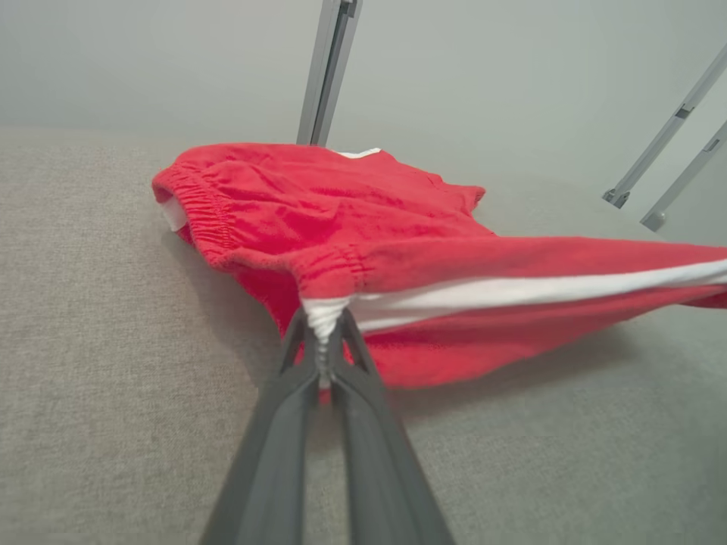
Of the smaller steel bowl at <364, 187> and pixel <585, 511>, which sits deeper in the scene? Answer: Not in this picture
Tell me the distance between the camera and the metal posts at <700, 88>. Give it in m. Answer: 1.02
